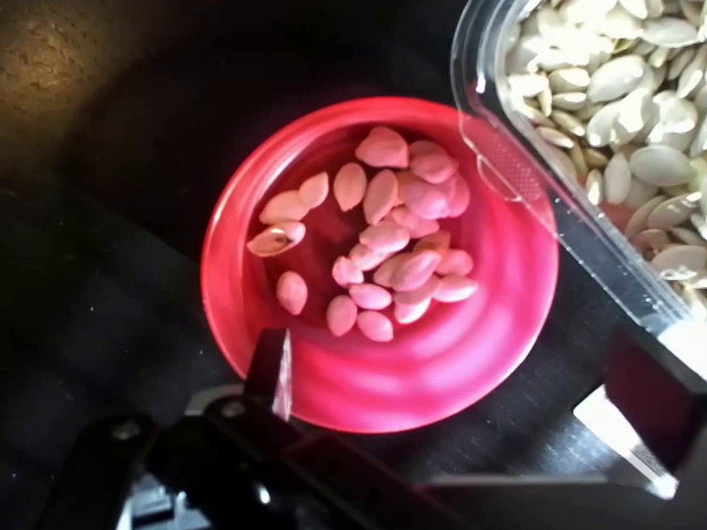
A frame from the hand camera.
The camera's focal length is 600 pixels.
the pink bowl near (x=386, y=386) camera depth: 24.3 centimetres
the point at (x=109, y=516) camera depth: 8.4 centimetres
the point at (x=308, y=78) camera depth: 22.6 centimetres
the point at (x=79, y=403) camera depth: 26.2 centimetres
